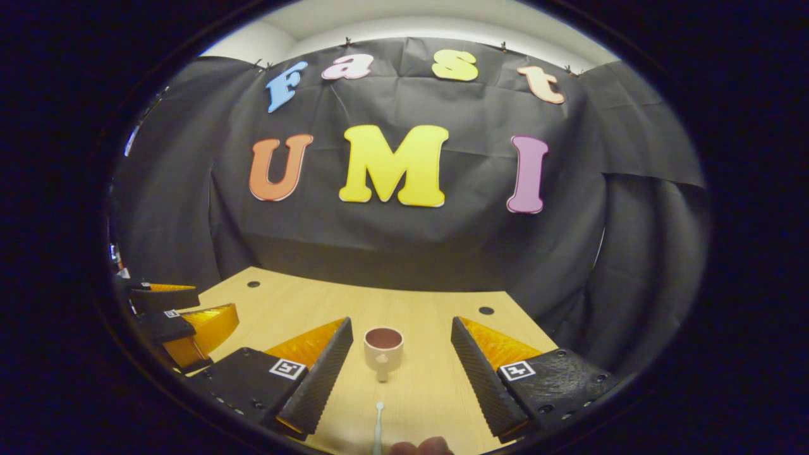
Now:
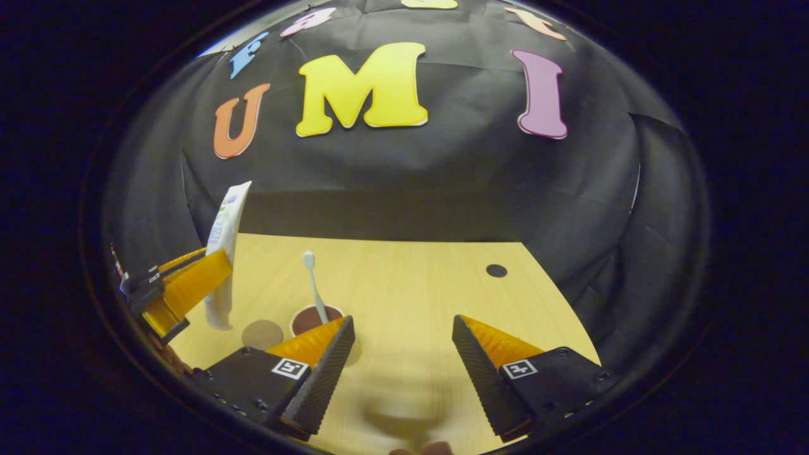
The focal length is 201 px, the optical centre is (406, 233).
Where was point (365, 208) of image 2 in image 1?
[390, 264]
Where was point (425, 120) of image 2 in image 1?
[442, 203]
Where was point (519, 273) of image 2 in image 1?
[503, 312]
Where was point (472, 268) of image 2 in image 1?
[468, 309]
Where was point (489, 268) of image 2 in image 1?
[481, 309]
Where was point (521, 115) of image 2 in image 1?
[510, 198]
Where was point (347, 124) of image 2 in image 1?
[384, 198]
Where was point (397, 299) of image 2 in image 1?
[419, 330]
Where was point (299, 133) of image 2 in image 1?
[342, 197]
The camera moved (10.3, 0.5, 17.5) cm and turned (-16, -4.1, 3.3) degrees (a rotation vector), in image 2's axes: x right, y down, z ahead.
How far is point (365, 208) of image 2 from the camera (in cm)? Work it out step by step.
Match in image 1: (390, 264)
Lens distortion: small
With the camera's turn undone = (390, 264) rotated by (16, 4.1, -3.3) degrees = (405, 208)
Parallax in x = 405 - 365 = 40 px
Pixels from centre = 405 - 406 = -1 px
Depth = (focal length * move right - pixels from centre * move ahead) / parallax = (201 * 10.3 - (-1) * 17.5) / 40 = (2070.3 - (-17.5)) / 40 = 2087.8 / 40 = 52.2 cm
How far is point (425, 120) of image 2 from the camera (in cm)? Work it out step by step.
Match in image 1: (442, 203)
Lens distortion: too large to triangulate
Depth ≈ 38.3 cm
